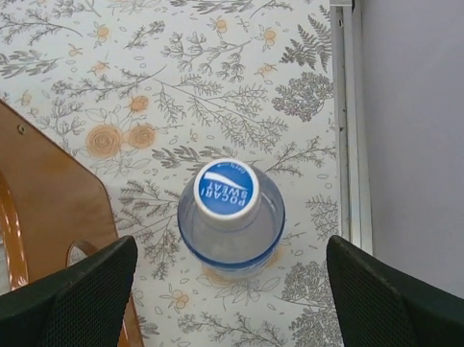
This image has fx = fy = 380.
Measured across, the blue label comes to 0.023 m.
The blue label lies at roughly 0.166 m from the camera.
